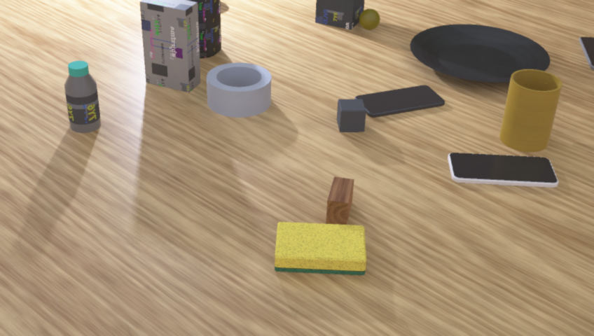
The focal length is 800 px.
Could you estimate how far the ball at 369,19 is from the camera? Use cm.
162
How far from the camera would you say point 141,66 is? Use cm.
147
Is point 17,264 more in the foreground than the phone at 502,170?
Yes.
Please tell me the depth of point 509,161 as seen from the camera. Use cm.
122
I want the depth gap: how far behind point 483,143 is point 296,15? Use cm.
42
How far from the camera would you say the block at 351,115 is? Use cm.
128
